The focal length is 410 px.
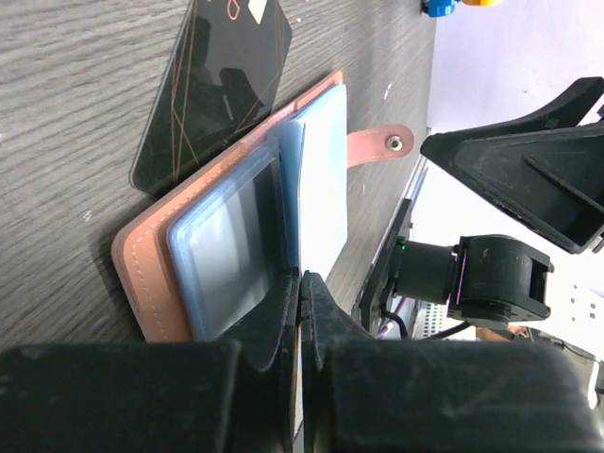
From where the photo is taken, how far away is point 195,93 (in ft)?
0.376

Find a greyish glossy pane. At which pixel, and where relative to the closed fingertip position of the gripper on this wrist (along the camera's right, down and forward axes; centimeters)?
(230, 245), offset (-2.0, -1.3, -2.3)

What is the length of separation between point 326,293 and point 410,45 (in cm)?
35.9

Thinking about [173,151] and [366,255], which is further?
[366,255]

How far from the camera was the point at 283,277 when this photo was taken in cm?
13.1

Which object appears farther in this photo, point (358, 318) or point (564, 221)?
point (358, 318)

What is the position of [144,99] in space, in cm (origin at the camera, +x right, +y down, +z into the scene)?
(-3.8, -3.1, 9.8)

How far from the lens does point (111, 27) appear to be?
0.283 ft

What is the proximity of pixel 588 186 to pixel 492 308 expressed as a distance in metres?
0.206

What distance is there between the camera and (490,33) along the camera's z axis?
1.777ft

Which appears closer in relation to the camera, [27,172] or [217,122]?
[27,172]

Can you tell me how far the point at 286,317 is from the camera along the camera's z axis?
0.314ft

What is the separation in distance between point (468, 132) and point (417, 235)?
51.6 cm

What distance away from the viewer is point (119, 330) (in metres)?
0.102

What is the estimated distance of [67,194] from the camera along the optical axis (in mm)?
83

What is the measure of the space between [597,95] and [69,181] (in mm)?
299

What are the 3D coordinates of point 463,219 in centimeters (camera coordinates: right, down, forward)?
(28.9, -1.2, 72.2)

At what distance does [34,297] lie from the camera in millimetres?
80
